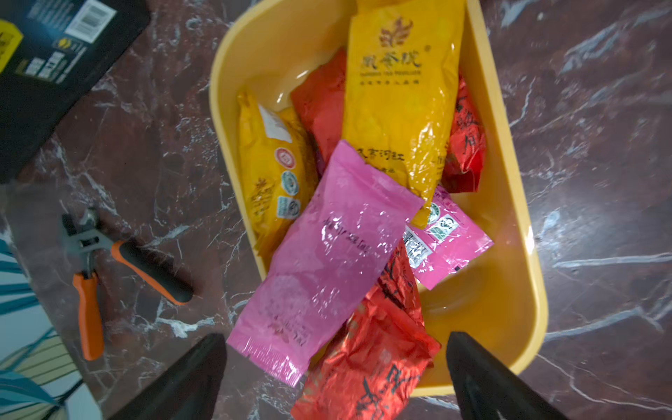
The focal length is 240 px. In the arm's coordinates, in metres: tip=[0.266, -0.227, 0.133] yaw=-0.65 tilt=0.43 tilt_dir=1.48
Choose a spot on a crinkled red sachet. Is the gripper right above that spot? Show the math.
Crinkled red sachet: pixel (371, 363)
Spot straight below the gripper: (349, 302)
Offset right in the picture ≈ 0.012 m
Offset up in the picture ≈ -0.035 m
Picture right, in the arm's axes = (cos(yaw), sin(yaw)) = (cos(-0.65), sin(-0.65)) = (0.796, -0.605)
Picture up, in the arm's axes = (-sin(yaw), cos(yaw)) = (0.605, 0.796)
Move = offset right · picture right + offset up · picture up = 0.012 · (0.796, -0.605) + (-0.035) · (0.605, 0.796) = (-0.012, -0.035) m
Target = tip + move = (0.266, -0.227) + (-0.012, -0.035) = (0.254, -0.262) m
Distance to move = √((-0.012)² + (-0.035)²) = 0.037 m
Lined up (within 0.02 m)? 0.037 ≥ 0.02, so no
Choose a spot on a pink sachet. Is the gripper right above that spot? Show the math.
Pink sachet: pixel (326, 254)
Spot straight below the gripper: (349, 302)
Offset right in the picture ≈ -0.012 m
Offset up in the picture ≈ 0.025 m
Picture right, in the arm's axes = (cos(yaw), sin(yaw)) = (cos(-0.65), sin(-0.65)) = (0.796, -0.605)
Picture up, in the arm's axes = (-sin(yaw), cos(yaw)) = (0.605, 0.796)
Move = offset right · picture right + offset up · picture up = -0.012 · (0.796, -0.605) + 0.025 · (0.605, 0.796) = (0.006, 0.027) m
Target = tip + move = (0.266, -0.227) + (0.006, 0.027) = (0.272, -0.200) m
Distance to move = √(0.006² + 0.027²) = 0.028 m
Lined up (within 0.02 m)? 0.028 ≥ 0.02, so no
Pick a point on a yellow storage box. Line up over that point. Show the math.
Yellow storage box: pixel (520, 204)
Spot straight below the gripper: (349, 302)
Offset right in the picture ≈ 0.086 m
Offset up in the picture ≈ 0.049 m
Picture right, in the arm's axes = (cos(yaw), sin(yaw)) = (cos(-0.65), sin(-0.65)) = (0.796, -0.605)
Picture up, in the arm's axes = (-sin(yaw), cos(yaw)) = (0.605, 0.796)
Move = offset right · picture right + offset up · picture up = 0.086 · (0.796, -0.605) + 0.049 · (0.605, 0.796) = (0.098, -0.013) m
Target = tip + move = (0.266, -0.227) + (0.098, -0.013) = (0.364, -0.240) m
Distance to move = √(0.098² + (-0.013)²) = 0.099 m
Already lined up (within 0.02 m)? 0.099 ≥ 0.02, so no
